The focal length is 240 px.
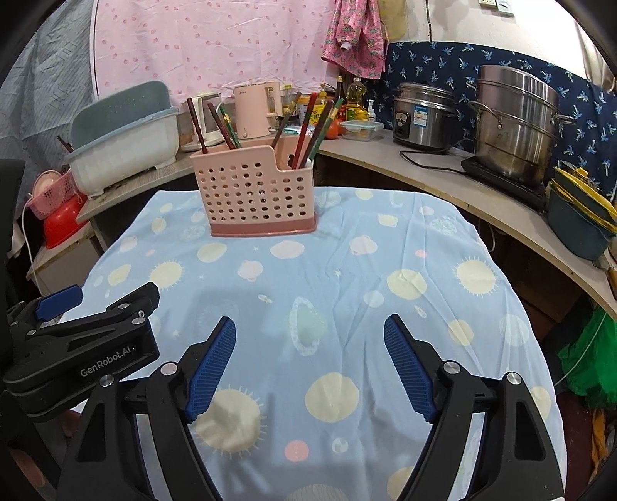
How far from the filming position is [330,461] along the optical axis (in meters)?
0.135

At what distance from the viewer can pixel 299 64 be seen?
0.917m

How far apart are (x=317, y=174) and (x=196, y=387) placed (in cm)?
96.2

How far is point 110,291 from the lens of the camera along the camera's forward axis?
0.285 m

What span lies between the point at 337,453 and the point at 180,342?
196 millimetres

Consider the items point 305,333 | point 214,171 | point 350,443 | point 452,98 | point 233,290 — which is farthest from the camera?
point 452,98

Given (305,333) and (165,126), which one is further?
(165,126)

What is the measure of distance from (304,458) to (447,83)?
123.8cm

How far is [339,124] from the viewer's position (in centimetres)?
84.2

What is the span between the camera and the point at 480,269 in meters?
0.276

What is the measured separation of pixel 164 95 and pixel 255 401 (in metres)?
0.918

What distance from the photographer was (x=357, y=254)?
1.082 feet

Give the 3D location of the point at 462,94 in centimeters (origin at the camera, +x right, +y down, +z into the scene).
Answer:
(65.0, -70.3, 67.9)

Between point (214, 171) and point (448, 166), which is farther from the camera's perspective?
point (448, 166)

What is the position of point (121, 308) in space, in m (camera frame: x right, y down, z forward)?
(-0.094, 0.024, 0.090)

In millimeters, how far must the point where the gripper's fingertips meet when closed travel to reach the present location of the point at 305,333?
115

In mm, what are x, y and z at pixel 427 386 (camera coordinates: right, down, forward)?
(39, 43, 65)

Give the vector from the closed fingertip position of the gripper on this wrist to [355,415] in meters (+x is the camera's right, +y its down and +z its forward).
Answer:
(0.037, 0.093, 0.037)

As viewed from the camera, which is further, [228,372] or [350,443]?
[228,372]

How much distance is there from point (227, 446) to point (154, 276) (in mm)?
271

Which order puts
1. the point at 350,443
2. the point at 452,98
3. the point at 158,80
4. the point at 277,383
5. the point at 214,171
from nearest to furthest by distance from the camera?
the point at 350,443, the point at 277,383, the point at 214,171, the point at 158,80, the point at 452,98

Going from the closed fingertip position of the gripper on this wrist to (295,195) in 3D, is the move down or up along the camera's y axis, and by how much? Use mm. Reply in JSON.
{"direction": "up", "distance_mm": 131}

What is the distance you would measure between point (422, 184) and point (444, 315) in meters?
0.367

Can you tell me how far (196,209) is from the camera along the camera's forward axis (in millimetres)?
454

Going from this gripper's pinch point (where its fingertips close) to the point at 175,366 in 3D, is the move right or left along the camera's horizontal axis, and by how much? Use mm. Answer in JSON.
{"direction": "left", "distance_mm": 49}

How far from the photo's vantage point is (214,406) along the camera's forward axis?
172 mm

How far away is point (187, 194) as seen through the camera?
514 millimetres
